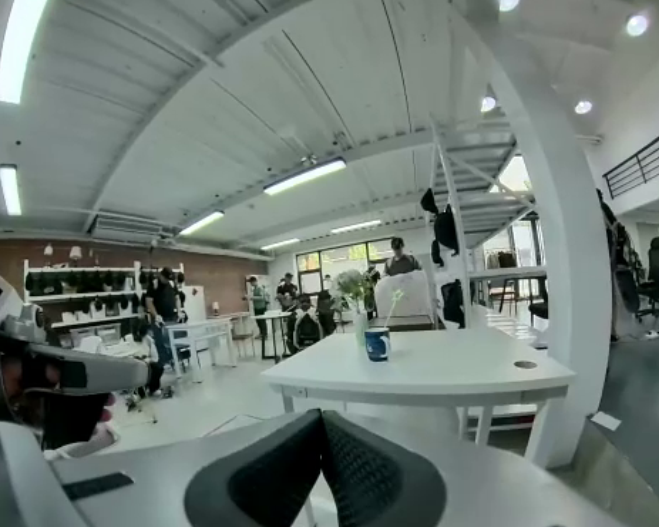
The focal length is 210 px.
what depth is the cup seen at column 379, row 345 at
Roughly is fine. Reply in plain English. It's roughly 0.6 m from the lens.
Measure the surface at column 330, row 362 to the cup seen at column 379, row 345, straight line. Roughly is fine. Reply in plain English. Around 0.2 m.
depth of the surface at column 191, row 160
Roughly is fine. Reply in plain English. 2.7 m, roughly.
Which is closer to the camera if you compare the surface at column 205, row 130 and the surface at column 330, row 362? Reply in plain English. It's the surface at column 330, row 362.
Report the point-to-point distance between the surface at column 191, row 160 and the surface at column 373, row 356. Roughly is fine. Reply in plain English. Around 3.5 m.
